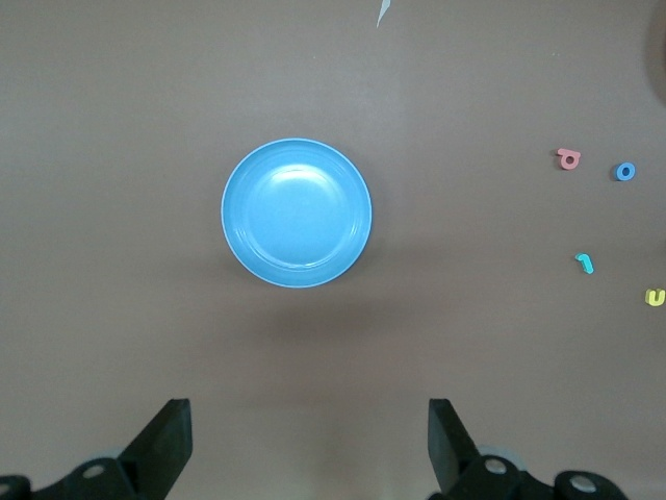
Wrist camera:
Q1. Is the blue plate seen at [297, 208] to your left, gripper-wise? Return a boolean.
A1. true

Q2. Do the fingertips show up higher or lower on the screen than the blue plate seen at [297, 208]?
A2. lower

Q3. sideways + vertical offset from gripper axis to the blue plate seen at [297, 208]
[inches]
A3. 1.7 in left, 3.5 in up

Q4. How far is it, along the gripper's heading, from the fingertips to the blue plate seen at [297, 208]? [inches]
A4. 15.5 in

